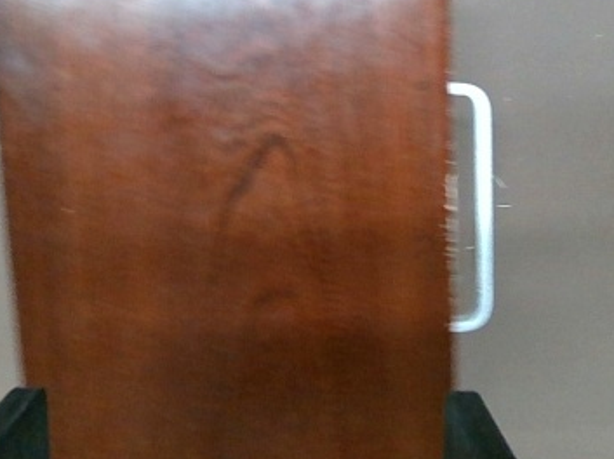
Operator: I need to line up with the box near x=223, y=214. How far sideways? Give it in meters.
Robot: 0.027 left
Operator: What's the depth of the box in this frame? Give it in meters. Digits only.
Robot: 0.384
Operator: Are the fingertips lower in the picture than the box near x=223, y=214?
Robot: yes
